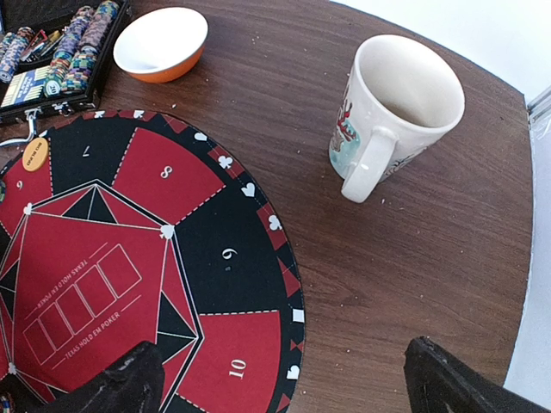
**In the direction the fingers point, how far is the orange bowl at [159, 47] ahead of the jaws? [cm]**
31.4

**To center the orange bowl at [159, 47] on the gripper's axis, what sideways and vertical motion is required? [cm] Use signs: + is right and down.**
-15.9, -14.6

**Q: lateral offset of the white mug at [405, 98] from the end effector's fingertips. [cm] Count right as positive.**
11.8

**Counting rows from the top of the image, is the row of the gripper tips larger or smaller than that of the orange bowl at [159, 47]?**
larger

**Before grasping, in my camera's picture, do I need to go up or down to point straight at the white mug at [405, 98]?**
up

